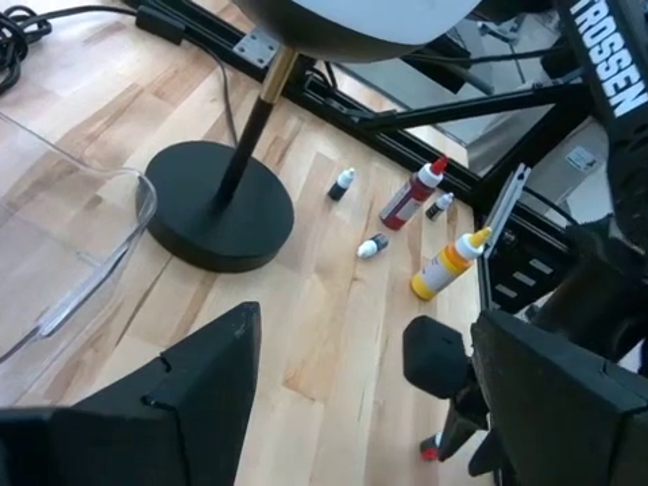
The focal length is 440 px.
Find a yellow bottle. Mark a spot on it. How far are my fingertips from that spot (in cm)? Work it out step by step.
Where the fingertips would meet: pixel (372, 323), depth ~ 11.0 cm
Yellow bottle: pixel (450, 263), depth ~ 48.3 cm
Ahead = object depth - fingertip depth = 48.3 - 11.0 = 37.3 cm
Right of the fingertips ~ 12.1 cm
Down from the fingertips ~ -0.1 cm
Distance = sqrt(ahead**2 + right**2 + down**2) = sqrt(37.3**2 + 12.1**2 + (-0.1)**2) = 39.2 cm
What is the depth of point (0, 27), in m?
0.423
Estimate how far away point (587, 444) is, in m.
0.068
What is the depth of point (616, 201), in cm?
25.1
